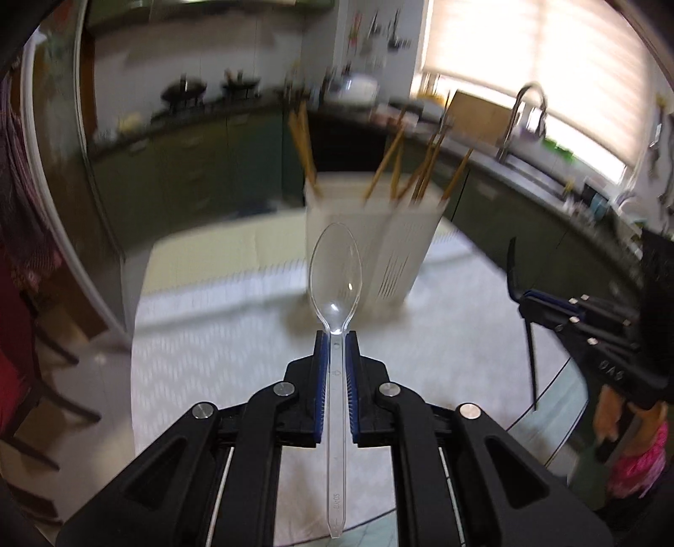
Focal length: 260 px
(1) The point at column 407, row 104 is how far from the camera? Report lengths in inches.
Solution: 42.8in or so.
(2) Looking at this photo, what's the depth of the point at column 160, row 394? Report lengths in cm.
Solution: The camera is 22.7cm from the point at column 160, row 394.
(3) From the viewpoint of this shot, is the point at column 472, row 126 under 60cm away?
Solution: No
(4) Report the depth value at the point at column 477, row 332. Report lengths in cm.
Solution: 33.2cm.
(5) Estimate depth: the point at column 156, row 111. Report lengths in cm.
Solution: The point at column 156, row 111 sits about 122.1cm away.
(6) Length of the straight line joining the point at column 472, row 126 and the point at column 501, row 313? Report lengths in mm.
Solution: Roughly 1208mm in a straight line.
